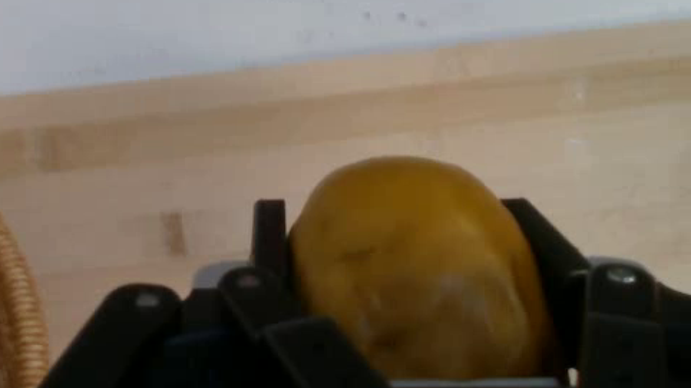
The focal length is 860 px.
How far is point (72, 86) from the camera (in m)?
0.419
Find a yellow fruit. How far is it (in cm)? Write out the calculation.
Position in the image: (409, 252)
Edge pixels: (294, 268), (535, 268)
Apparent size = 535 - 294 = 241 px
True size ≈ 4.2 cm
Depth = focal length * true size / apparent size = 860 * 4.2 / 241 = 15.0 cm
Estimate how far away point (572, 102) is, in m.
0.411
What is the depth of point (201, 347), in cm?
13.0
